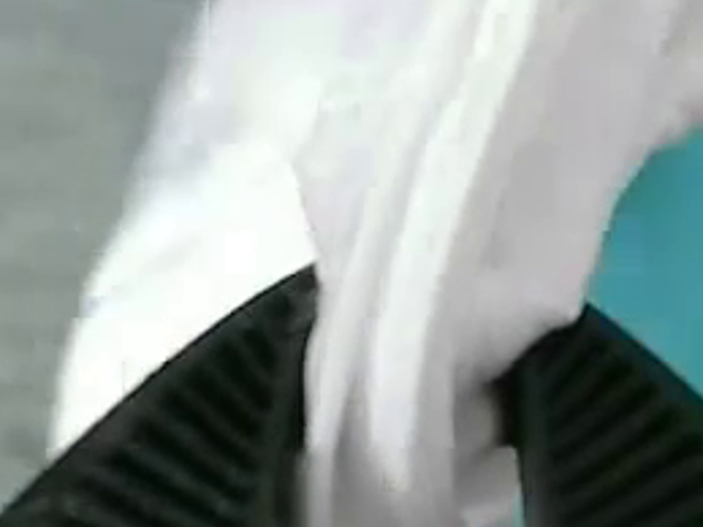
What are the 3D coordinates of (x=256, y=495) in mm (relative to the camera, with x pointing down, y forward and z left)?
(18, 101, 7)

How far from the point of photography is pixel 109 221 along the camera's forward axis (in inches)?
13.13

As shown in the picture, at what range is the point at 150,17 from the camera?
32.1 centimetres

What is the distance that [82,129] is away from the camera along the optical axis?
0.333 metres

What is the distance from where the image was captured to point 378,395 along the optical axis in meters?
0.112

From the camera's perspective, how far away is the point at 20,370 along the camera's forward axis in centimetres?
35.0

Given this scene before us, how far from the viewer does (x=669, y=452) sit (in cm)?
10.1

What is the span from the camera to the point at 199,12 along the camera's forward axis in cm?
31.5

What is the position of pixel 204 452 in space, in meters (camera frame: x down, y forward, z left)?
(0.015, 0.104, 0.012)

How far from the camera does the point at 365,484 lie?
0.114 meters

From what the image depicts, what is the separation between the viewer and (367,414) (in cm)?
11.3

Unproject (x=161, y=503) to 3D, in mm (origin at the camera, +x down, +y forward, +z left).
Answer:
(18, 99, 14)
